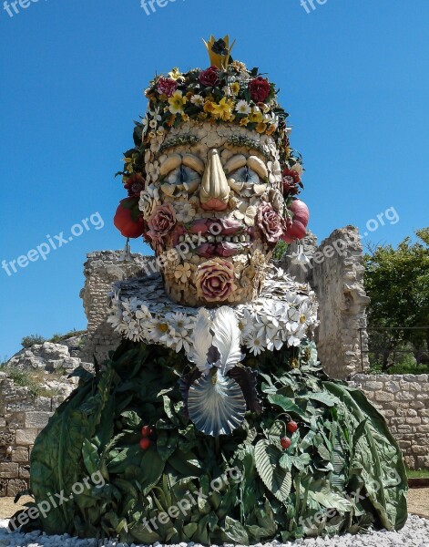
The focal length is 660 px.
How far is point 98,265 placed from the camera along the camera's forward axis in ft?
51.1

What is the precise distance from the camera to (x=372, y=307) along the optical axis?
20.0m

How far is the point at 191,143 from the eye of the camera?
13.3ft

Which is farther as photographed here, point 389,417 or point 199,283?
point 389,417

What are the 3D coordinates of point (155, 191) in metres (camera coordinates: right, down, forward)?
(-0.37, -0.51, 4.13)

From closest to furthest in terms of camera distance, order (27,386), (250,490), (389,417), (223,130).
1. (250,490)
2. (223,130)
3. (389,417)
4. (27,386)

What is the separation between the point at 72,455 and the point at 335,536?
1.51 metres

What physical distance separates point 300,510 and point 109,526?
101 centimetres

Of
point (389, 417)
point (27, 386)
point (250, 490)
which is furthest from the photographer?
point (27, 386)

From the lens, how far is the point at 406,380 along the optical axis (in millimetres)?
9820

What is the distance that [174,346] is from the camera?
12.5ft

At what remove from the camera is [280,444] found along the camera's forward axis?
3.58 metres

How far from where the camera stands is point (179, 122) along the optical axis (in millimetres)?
4125

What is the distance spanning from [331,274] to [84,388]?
8585 millimetres

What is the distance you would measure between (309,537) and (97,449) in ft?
4.03

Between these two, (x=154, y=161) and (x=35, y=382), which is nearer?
(x=154, y=161)

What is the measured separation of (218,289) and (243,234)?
15.4 inches

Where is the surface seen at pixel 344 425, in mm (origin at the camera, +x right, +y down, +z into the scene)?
(780, 909, 3934)

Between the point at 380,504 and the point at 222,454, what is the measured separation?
102 cm

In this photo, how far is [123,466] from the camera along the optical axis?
3.48m

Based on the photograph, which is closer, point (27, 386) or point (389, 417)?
point (389, 417)

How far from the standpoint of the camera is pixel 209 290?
12.7ft

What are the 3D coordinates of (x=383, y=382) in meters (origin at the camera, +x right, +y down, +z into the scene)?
(2.51, 1.62, 9.78)
